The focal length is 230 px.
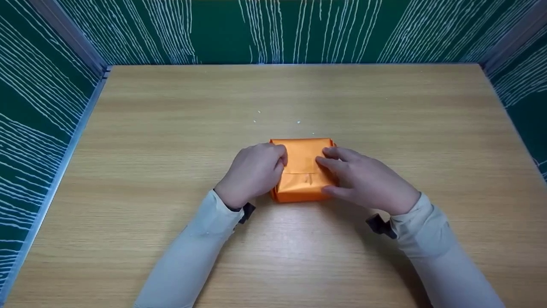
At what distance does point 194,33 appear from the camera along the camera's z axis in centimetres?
130.2

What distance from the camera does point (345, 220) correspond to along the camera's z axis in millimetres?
472

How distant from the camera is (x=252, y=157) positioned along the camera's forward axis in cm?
37.5

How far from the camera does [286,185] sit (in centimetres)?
44.1

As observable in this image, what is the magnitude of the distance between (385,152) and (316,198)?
9.10 inches

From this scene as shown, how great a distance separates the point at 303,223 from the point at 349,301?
15.4 centimetres

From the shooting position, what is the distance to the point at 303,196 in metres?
0.438

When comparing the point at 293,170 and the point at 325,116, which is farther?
the point at 325,116

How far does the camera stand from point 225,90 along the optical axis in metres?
0.637

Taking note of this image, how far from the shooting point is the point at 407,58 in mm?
686

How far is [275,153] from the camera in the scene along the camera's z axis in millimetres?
385

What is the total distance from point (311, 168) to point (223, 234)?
21.2cm

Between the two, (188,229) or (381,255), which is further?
(381,255)

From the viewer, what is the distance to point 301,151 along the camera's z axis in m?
0.473

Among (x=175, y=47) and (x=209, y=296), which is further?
(x=175, y=47)

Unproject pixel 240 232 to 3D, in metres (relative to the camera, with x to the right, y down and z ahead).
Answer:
(-0.047, 0.159, 0.468)

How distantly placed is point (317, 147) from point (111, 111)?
56.1 centimetres

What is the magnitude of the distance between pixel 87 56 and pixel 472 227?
3.542 feet

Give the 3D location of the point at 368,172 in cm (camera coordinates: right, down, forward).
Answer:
(17.1, 2.7, 36.5)

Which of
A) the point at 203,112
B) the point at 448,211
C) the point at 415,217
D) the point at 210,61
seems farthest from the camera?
the point at 210,61

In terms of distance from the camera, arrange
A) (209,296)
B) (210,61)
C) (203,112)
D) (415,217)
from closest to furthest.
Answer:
1. (415,217)
2. (209,296)
3. (203,112)
4. (210,61)

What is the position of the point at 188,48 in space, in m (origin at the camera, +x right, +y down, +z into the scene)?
(-0.224, -0.321, 0.678)

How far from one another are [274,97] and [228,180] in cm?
34.2
